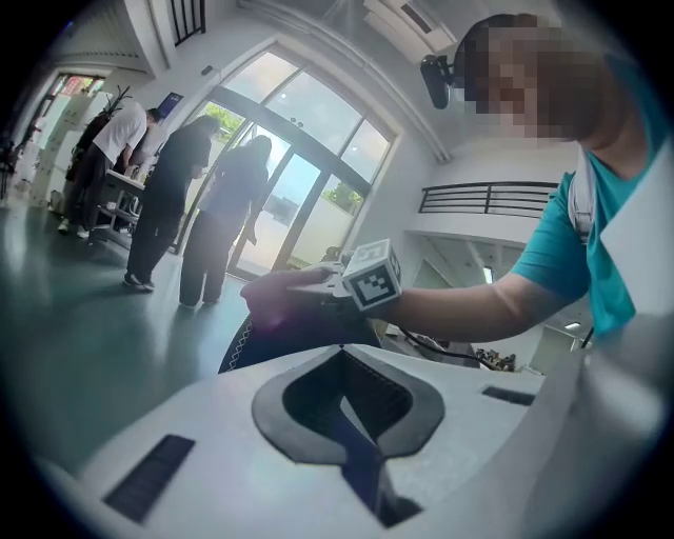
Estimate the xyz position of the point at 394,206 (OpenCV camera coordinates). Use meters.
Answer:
(1.213, -1.328, 3.217)

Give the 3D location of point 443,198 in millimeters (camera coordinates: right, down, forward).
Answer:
(2345, -1550, 2993)

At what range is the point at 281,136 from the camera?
2150mm

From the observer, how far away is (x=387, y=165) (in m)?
2.982

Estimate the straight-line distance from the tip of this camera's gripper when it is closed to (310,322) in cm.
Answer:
16.2

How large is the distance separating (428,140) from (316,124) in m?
2.686

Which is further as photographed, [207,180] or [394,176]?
[394,176]

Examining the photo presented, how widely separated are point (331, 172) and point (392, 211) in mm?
1503

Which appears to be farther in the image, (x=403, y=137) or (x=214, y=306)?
(x=403, y=137)

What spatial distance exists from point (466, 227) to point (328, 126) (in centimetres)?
317.5

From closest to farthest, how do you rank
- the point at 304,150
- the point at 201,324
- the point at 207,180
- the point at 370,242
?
the point at 201,324 → the point at 207,180 → the point at 304,150 → the point at 370,242

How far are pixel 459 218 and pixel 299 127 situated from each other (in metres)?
3.318

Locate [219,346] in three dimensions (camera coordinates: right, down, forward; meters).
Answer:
(-0.830, 0.554, 0.890)

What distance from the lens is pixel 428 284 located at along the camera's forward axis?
4.624m

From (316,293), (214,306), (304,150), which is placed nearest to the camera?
(316,293)

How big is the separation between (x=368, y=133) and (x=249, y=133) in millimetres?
2441

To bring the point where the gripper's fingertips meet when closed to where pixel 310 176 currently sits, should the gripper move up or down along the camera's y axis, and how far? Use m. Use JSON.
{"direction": "up", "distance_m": 1.678}

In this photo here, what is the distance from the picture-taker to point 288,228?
259.9 centimetres

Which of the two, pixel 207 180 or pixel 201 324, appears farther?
pixel 207 180

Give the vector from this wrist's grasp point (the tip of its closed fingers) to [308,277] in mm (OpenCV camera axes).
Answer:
(-61, -37, 166)

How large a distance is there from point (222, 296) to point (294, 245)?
4.705ft

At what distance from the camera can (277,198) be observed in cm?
240.2

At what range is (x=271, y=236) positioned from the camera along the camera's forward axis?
8.183 feet

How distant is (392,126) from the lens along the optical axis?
115.75 inches

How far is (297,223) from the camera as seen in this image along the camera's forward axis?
2.637 m

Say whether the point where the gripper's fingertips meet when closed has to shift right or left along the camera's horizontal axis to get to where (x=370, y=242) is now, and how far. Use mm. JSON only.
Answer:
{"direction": "right", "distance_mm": 630}

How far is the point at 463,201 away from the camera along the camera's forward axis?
2.595 meters
